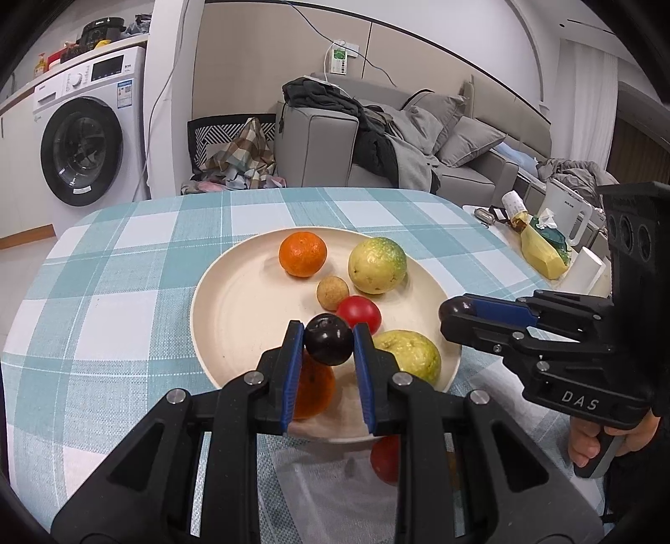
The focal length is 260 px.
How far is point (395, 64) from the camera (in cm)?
128.0
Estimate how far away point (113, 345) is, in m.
0.137
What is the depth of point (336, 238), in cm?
25.4
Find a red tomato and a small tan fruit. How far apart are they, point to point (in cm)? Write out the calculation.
Red tomato: at (356, 309), depth ≈ 17.1 cm
Small tan fruit: at (333, 289), depth ≈ 18.8 cm
Difference across the image ≈ 1.9 cm
Depth difference = 18.8 - 17.1 = 1.7 cm
Straight-line distance = sqrt(difference across the image^2 + depth difference^2) = sqrt(1.9^2 + 1.7^2) = 2.5 cm
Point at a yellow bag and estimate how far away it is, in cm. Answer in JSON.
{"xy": [538, 252], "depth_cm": 46.5}
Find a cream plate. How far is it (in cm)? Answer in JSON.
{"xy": [245, 303], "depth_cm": 19.2}
